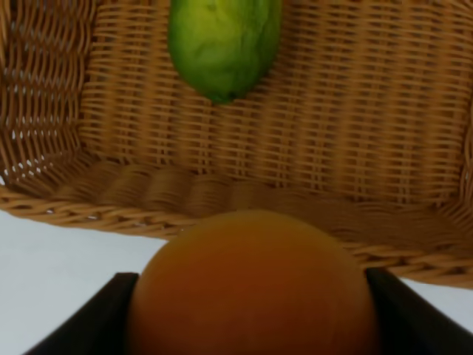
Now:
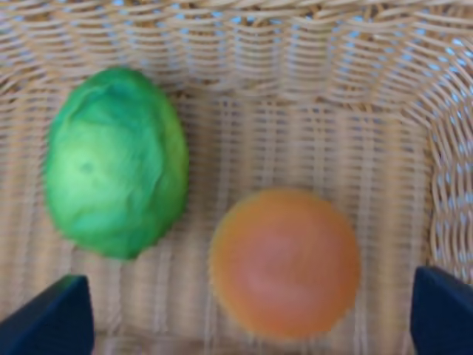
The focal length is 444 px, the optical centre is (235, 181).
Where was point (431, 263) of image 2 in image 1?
[472, 125]
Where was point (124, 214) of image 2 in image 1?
[237, 50]
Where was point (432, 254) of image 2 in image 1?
out of view
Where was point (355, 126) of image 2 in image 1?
[417, 9]
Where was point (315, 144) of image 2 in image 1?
[382, 22]
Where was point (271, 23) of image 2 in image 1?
out of view
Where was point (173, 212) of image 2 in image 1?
[270, 58]
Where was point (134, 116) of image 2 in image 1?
out of view
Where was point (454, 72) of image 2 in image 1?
out of view
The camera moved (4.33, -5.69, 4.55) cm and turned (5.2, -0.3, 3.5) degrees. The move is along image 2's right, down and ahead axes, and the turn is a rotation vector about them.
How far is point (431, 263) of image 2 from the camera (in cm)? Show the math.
Match in image 1: (472, 125)
Lens distortion: small
With the camera's turn undone = (472, 125) rotated by (-5.2, 0.3, -3.5) degrees = (470, 151)
Parallax in y = 151 - 263 = -112 px
Pixels from centre = 151 - 181 = -30 px
Depth = (focal length × move down - pixels from centre × move ahead) / parallax = (444 × (-5.69) - (-30) × 4.55) / (-112) = (-2526.36 - (-136.5)) / (-112) = -2389.86 / (-112) = 21.3 cm
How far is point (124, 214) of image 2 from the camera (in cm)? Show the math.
Match in image 1: (237, 50)
Lens distortion: small
With the camera's turn undone = (237, 50) rotated by (-5.2, 0.3, -3.5) degrees = (233, 93)
Parallax in y = 93 - 214 = -121 px
Pixels from centre = 93 - 181 = -88 px
Depth = (focal length × move down - pixels from centre × move ahead) / parallax = (444 × (-5.69) - (-88) × 4.55) / (-121) = (-2526.36 - (-400.4)) / (-121) = -2125.96 / (-121) = 17.6 cm
